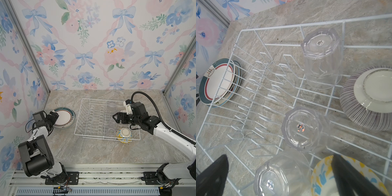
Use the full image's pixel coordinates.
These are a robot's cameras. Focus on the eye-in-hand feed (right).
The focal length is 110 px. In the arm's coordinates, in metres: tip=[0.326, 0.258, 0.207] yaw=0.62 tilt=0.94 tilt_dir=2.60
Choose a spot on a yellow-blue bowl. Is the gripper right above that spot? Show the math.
Yellow-blue bowl: at (323, 178)
Spot straight below the gripper: (306, 153)
Gap right in the image ≈ 0.013 m
Gap up in the image ≈ -0.038 m
Image right, in the arm's axes = (cos(yaw), sin(yaw)) = (cos(0.62), sin(0.62)) = (0.814, 0.581)
Image up, in the arm's axes = (-sin(yaw), cos(yaw)) = (-0.581, 0.814)
Move = gap right × image right + gap up × image up = 0.013 × (0.814, 0.581) + (-0.038) × (-0.581, 0.814) = (0.033, -0.023) m
Target = tip + move = (0.326, 0.258) + (0.033, -0.023) = (0.359, 0.235) m
Length of the move = √(0.033² + (-0.023)²) = 0.040 m
Lined up (within 0.02 m)? 0.040 ≥ 0.02, so no
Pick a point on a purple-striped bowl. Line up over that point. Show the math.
Purple-striped bowl: at (381, 98)
Spot straight below the gripper: (306, 153)
Gap right in the image ≈ 0.110 m
Gap up in the image ≈ 0.069 m
Image right, in the arm's axes = (cos(yaw), sin(yaw)) = (cos(0.62), sin(0.62)) = (0.814, 0.581)
Image up, in the arm's axes = (-sin(yaw), cos(yaw)) = (-0.581, 0.814)
Move = gap right × image right + gap up × image up = 0.110 × (0.814, 0.581) + 0.069 × (-0.581, 0.814) = (0.049, 0.120) m
Target = tip + move = (0.326, 0.258) + (0.049, 0.120) = (0.375, 0.378) m
Length of the move = √(0.049² + 0.120²) = 0.130 m
Lined up already (within 0.02 m)? 0.130 ≥ 0.02, so no
